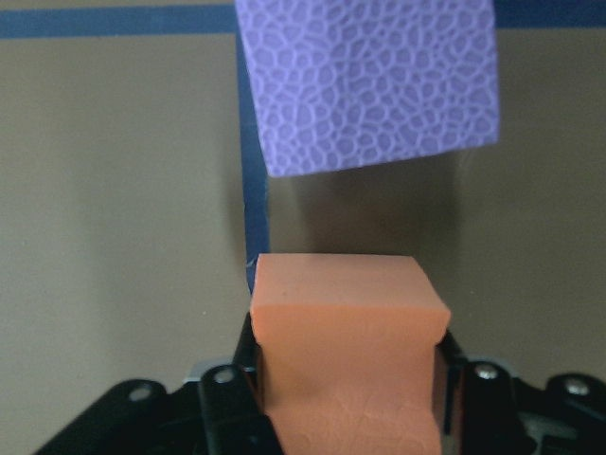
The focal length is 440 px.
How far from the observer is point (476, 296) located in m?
0.19

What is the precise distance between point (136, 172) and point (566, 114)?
0.17 metres

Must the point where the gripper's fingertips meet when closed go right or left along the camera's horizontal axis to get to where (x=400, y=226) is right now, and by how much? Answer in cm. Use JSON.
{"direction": "right", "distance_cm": 2.5}

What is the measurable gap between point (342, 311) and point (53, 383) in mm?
159

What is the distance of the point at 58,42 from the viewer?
168 millimetres

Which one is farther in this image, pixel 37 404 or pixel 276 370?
pixel 37 404

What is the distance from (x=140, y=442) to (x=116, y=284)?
0.360 feet

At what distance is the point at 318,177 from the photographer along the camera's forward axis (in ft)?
0.59

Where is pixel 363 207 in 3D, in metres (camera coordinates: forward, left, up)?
(0.182, -0.021, 0.008)

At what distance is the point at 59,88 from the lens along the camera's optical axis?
17.2 centimetres

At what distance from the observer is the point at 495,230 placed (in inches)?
7.20

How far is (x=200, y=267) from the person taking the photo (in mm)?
191

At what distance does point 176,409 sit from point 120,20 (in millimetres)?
141

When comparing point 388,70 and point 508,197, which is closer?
point 388,70

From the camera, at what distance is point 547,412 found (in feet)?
0.33

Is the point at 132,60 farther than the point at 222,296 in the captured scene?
No

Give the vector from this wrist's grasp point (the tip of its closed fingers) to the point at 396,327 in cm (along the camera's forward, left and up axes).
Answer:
(-2.6, -1.4, 0.8)

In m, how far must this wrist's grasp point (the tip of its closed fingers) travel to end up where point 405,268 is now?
0.03

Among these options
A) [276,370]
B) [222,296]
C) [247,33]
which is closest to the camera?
[247,33]

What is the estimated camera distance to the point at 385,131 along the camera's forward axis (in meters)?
0.11

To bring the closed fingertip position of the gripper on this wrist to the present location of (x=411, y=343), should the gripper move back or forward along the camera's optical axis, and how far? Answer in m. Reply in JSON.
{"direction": "back", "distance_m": 0.025}

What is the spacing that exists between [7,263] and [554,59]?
238 mm

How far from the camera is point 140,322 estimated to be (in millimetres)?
199

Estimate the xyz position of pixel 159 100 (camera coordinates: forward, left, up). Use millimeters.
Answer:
(172, 59, 49)

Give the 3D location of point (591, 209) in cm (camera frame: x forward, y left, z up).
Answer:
(17.9, -11.4, 0.6)

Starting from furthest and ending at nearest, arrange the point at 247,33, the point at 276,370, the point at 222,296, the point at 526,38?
1. the point at 222,296
2. the point at 526,38
3. the point at 276,370
4. the point at 247,33

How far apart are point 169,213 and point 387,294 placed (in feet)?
0.32
